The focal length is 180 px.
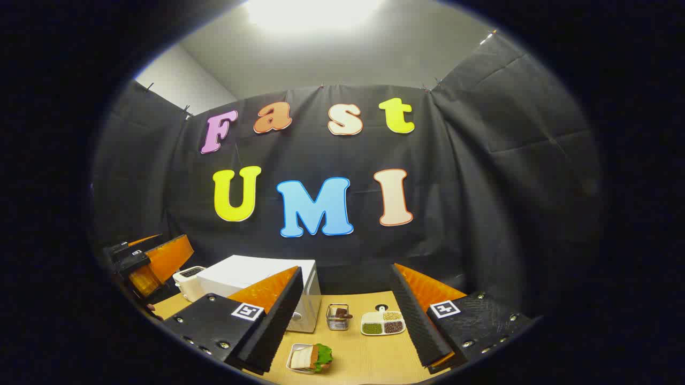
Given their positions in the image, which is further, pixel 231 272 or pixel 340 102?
pixel 340 102

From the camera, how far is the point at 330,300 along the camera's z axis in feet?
2.148

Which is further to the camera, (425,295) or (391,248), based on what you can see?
(391,248)

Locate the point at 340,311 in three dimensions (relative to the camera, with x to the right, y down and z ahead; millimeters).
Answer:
(-13, 470, 487)

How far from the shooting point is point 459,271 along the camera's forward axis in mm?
684

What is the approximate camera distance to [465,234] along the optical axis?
67.4cm

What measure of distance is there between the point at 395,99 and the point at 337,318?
123.6cm

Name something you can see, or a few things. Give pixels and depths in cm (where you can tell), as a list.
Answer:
- white toaster (187, 278)
- table (369, 357)
- small wire basket (335, 320)
- sandwich (310, 357)
- microwave (251, 278): 44.7 cm
- white divided dish (383, 323): 43.6 cm

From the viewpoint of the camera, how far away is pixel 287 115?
815mm

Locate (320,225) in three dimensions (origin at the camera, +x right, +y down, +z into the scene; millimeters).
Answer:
(-110, 154, 788)

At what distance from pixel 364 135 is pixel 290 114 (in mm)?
431

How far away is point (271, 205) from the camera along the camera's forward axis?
0.775m

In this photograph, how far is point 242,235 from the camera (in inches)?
29.40

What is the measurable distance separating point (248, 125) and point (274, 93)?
0.979 feet

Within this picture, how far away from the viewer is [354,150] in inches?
32.44

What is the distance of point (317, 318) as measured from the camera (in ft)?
1.682

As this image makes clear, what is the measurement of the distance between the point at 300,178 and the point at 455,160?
797 mm
